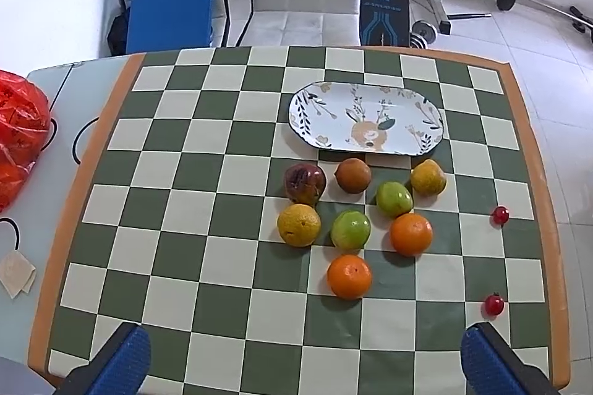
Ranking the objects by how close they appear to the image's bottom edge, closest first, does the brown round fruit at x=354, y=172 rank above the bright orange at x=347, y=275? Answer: no
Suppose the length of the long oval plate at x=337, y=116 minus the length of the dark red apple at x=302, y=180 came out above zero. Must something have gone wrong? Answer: no
